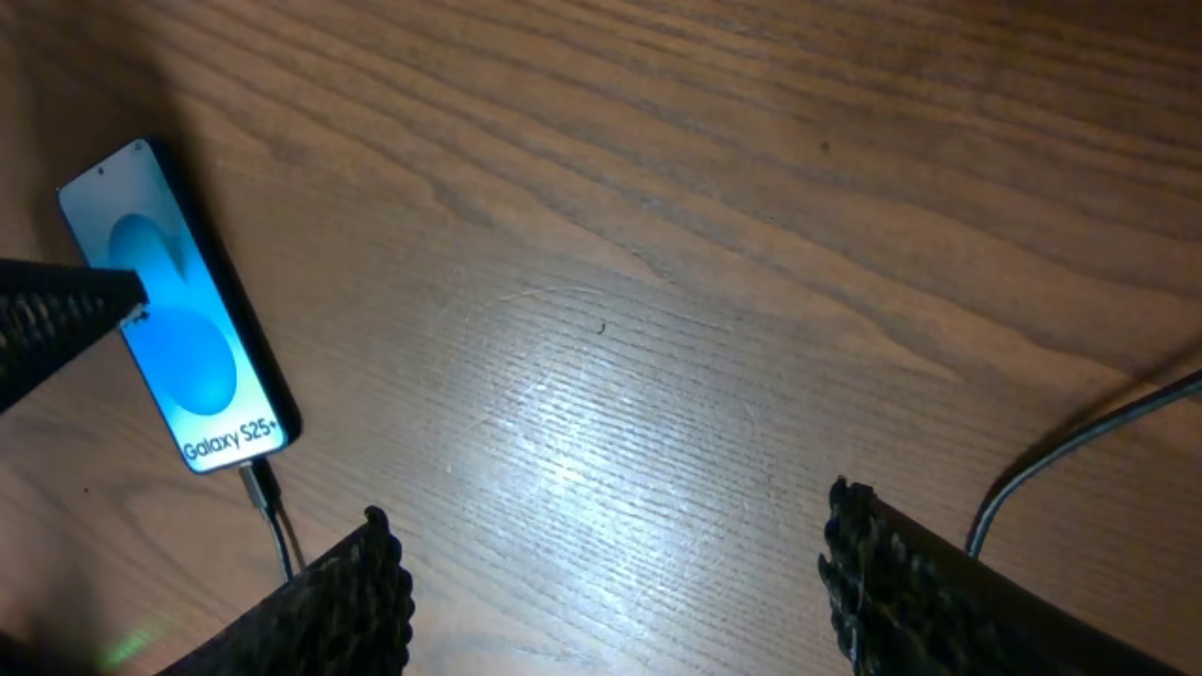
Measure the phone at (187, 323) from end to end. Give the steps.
True size: about 15.4 cm
Opposite edges: (107, 158), (253, 456)
Apparent size = sqrt((253 - 107)^2 + (456 - 158)^2) = 332 px
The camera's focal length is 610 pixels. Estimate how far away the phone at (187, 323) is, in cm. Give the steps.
Depth = focal length * true size / apparent size = 610 * 15.4 / 332 = 28.3 cm
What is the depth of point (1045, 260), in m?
0.194
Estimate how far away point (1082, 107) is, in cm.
18.2
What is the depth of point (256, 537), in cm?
32.2
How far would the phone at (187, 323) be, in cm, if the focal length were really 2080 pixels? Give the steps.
Depth = focal length * true size / apparent size = 2080 * 15.4 / 332 = 96.5 cm
